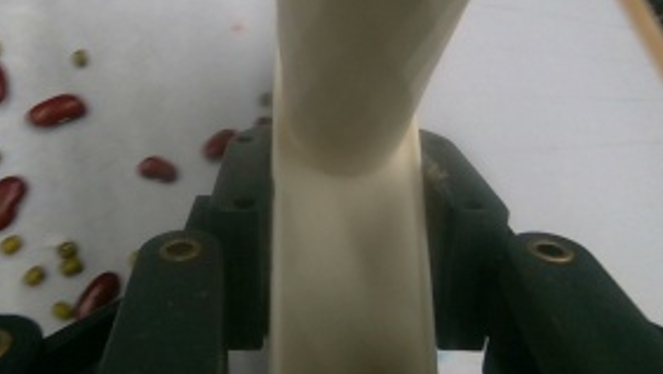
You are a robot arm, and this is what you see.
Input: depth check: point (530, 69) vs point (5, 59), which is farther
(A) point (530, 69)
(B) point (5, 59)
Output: (A)
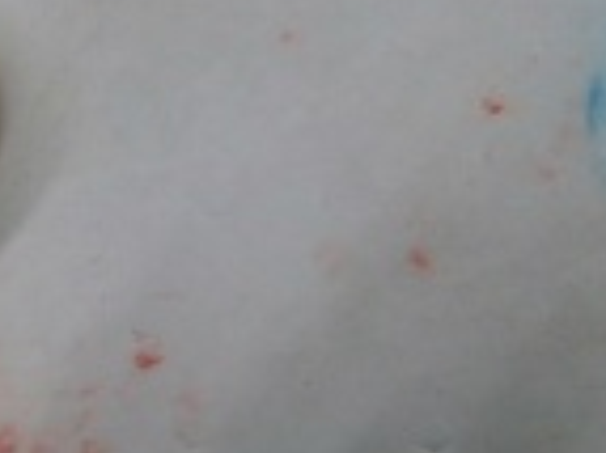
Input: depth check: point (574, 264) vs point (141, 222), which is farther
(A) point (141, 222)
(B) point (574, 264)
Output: (A)
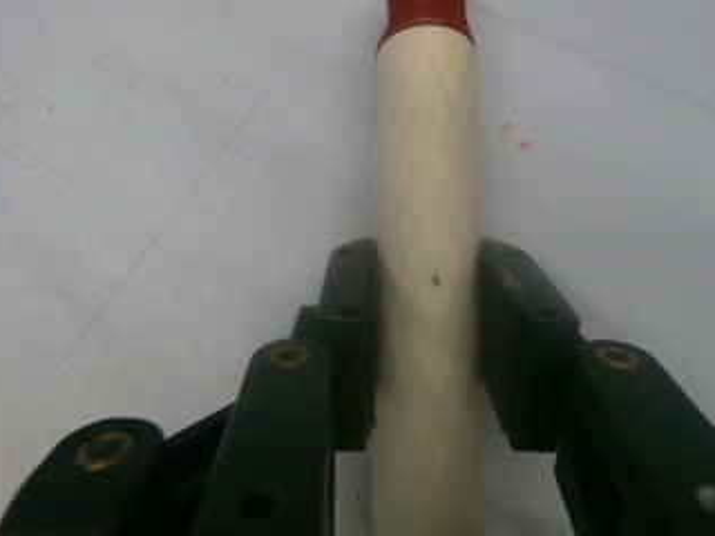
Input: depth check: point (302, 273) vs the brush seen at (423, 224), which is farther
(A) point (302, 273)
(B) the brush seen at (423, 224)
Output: (A)
